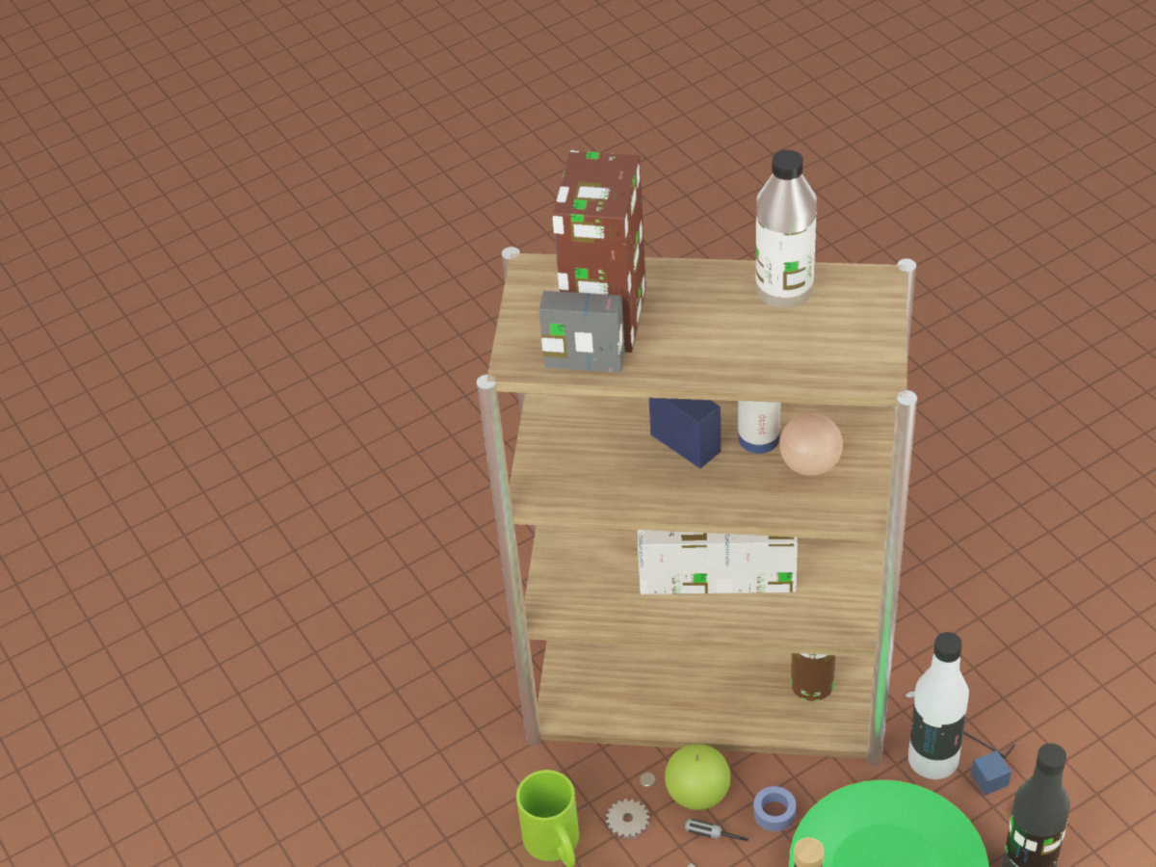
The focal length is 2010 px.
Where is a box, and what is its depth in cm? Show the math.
Location: (715, 563)
Opposite edges: (639, 562), (796, 562)
Span in the image = 796 - 639 = 157 px
Actual span ≈ 17.7 cm
Depth = focal length * actual span / span in the image = 2010 * 17.7 / 157 = 226.6 cm
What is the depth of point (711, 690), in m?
2.475
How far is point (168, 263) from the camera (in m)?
3.081
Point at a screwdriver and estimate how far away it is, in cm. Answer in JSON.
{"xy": [708, 829], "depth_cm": 234.1}
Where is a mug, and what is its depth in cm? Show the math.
Location: (548, 816)
Opposite edges: (520, 822), (576, 816)
Span in the image = sqrt((576 - 520)^2 + (822 - 816)^2) = 56 px
Actual span ≈ 6.5 cm
Depth = focal length * actual span / span in the image = 2010 * 6.5 / 56 = 233.3 cm
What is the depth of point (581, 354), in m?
1.976
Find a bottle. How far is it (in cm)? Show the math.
Location: (785, 234)
Opposite edges: (756, 228), (815, 228)
Span in the image = 815 - 756 = 59 px
Actual span ≈ 5.7 cm
Depth = focal length * actual span / span in the image = 2010 * 5.7 / 59 = 194.2 cm
